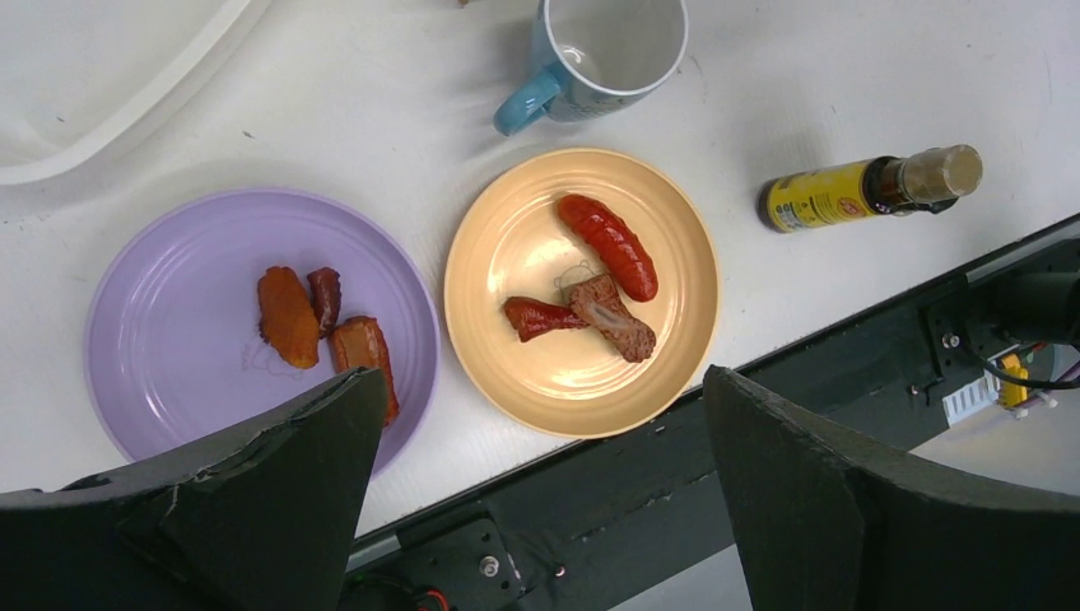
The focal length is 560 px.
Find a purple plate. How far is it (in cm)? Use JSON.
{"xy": [185, 374], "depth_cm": 33.7}
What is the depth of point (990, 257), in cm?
50.7
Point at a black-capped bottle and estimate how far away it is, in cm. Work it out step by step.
Pixel: (883, 185)
Opposite edges: (866, 160), (874, 215)
Span in pixels = sqrt((874 - 866)^2 + (215 - 160)^2) = 56 px
True span ≈ 3.5 cm
Depth = focal length * true span / span in pixels = 560 * 3.5 / 56 = 35.0 cm
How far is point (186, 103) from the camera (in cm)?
33.5
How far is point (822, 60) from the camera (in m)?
0.446
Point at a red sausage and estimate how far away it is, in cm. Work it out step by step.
Pixel: (605, 232)
Opposite edges: (571, 195), (656, 293)
Span in pixels = sqrt((656 - 571)^2 + (293 - 195)^2) = 130 px
True span ≈ 9.1 cm
Depth = focal length * true span / span in pixels = 560 * 9.1 / 130 = 39.2 cm
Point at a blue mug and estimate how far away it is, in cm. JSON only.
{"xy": [609, 43], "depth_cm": 36.2}
